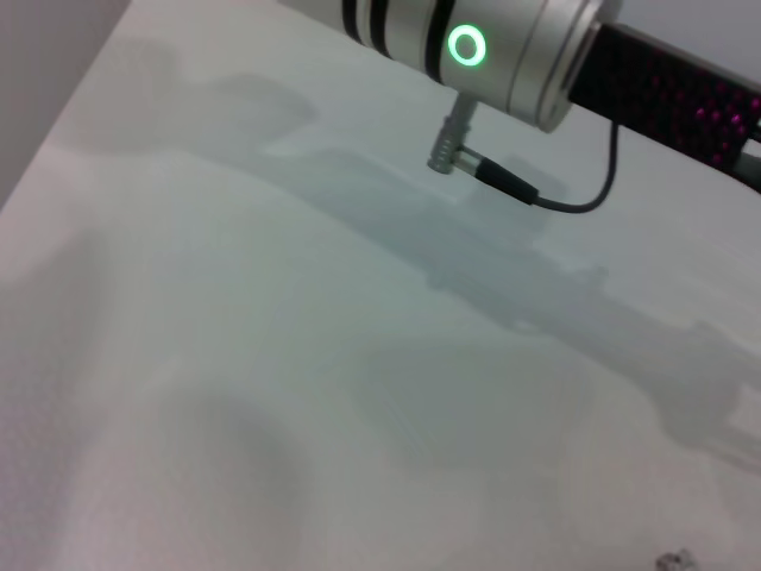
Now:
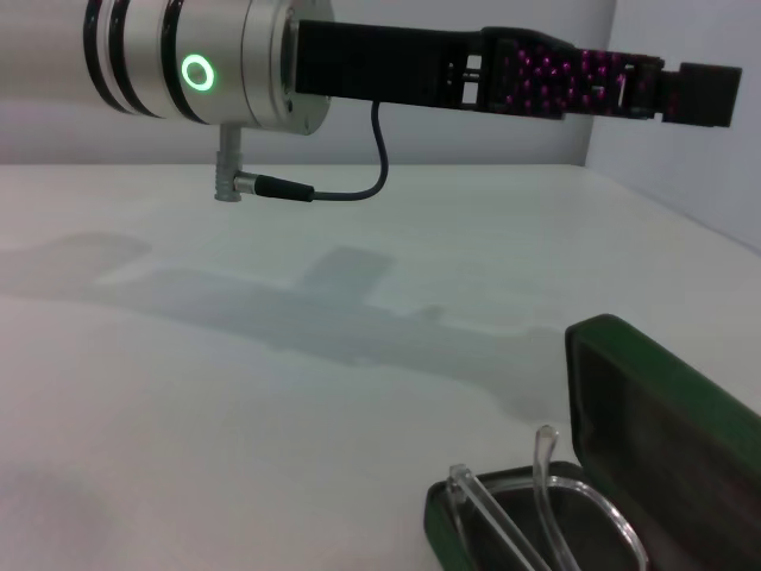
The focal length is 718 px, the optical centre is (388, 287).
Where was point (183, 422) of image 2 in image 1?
[376, 373]
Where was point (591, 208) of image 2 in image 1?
out of view
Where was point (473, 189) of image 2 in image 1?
hidden
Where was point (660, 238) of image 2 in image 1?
out of view
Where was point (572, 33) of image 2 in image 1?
out of view
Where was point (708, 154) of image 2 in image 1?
out of view
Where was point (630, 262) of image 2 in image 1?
out of view
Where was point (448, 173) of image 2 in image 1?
hidden
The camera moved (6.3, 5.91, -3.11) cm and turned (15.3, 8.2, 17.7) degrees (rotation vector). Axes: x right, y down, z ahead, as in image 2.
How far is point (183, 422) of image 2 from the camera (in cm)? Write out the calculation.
Match in image 1: (376, 373)
Lens distortion: small
With the camera's turn undone = (376, 373) rotated by (-15.3, -8.2, -17.7) degrees = (329, 594)
Shift in y = 594 - 422 = 172 px
Pixels from centre = 594 - 287 = 307 px
Depth = (focal length * move down - pixels from centre * move ahead) / shift = (718 * 5.91 - 307 * (-3.11)) / 172 = (4243.38 - (-954.77)) / 172 = 5198.15 / 172 = 30.2 cm
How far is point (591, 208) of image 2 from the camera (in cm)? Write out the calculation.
Match in image 1: out of view, so can't triangulate
Estimated depth ≈ 66.9 cm
